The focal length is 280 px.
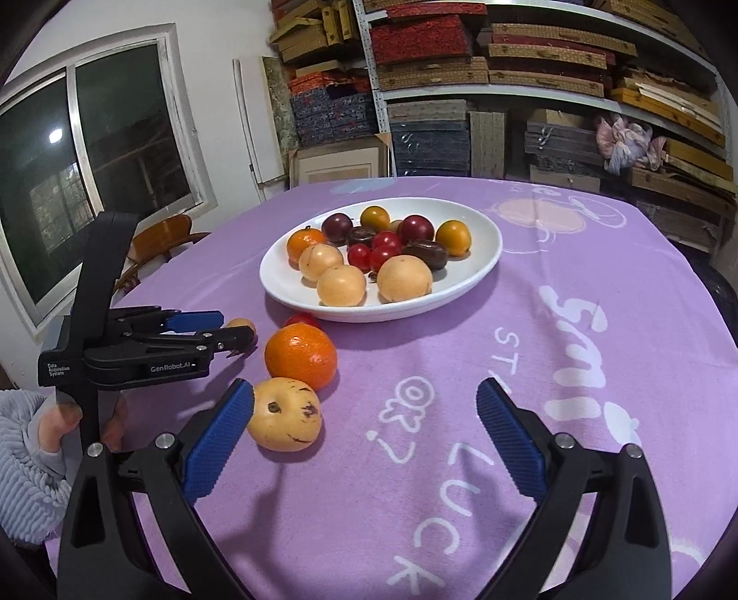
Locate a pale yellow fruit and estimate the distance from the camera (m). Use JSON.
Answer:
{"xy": [285, 414], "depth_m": 0.138}

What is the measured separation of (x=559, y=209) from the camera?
392 mm

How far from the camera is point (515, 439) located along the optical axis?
0.243ft

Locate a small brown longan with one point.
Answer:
(239,321)

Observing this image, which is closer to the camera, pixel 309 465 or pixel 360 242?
pixel 309 465

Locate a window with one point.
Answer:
[69, 153]

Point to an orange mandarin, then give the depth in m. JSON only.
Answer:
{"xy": [301, 355], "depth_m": 0.167}

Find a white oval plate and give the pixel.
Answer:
(479, 258)

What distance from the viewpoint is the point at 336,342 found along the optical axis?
229 millimetres

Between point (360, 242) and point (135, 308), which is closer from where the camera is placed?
point (135, 308)

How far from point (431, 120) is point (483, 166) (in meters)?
0.331

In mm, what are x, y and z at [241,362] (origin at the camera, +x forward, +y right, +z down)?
(227, -108, 51)

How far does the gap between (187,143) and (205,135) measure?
107 mm

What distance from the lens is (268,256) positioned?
12.19 inches

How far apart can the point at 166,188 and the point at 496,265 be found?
5.635ft

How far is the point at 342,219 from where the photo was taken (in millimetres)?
342

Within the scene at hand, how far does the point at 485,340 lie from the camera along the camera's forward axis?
202 millimetres

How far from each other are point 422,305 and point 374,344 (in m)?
0.051

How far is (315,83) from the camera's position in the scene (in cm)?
130.0

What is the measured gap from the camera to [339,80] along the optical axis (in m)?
1.374

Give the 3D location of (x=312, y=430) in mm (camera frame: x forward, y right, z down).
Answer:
(142, -29, 69)

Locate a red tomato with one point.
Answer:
(302, 319)

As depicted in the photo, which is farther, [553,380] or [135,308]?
[135,308]
